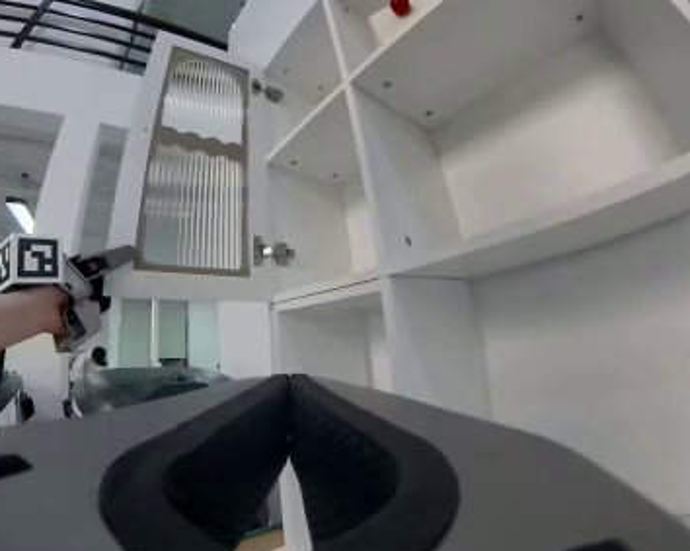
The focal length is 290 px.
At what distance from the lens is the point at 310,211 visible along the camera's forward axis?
0.68m

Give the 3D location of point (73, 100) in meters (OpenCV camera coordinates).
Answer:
(-1.479, -0.944, 1.014)

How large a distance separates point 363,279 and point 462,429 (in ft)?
0.99

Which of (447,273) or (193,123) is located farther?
(193,123)

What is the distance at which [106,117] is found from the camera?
1.16 metres

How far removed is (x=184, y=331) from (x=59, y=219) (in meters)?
5.82

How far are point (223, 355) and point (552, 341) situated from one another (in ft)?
4.46

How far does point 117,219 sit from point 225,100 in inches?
15.06

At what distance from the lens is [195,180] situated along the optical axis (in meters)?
0.50

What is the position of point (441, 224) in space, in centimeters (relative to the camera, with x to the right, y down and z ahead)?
(16.4, -8.2, 49.3)

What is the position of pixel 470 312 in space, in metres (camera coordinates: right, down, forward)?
(0.211, 0.064, 0.494)

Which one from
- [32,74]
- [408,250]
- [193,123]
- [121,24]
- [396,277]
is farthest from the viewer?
[121,24]

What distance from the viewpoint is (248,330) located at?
1177 mm

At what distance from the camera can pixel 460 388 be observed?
43.1 cm

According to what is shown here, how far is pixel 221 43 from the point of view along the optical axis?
1987 mm

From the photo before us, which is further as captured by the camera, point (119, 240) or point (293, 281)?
point (293, 281)

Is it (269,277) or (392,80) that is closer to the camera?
(392,80)

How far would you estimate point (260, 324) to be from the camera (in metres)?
1.09

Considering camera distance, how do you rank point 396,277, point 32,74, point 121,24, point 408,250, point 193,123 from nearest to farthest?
1. point 396,277
2. point 408,250
3. point 193,123
4. point 32,74
5. point 121,24

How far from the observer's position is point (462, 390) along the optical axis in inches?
17.03

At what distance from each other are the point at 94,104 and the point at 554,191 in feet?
6.65

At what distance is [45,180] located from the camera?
922 millimetres

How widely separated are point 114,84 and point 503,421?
2238 millimetres
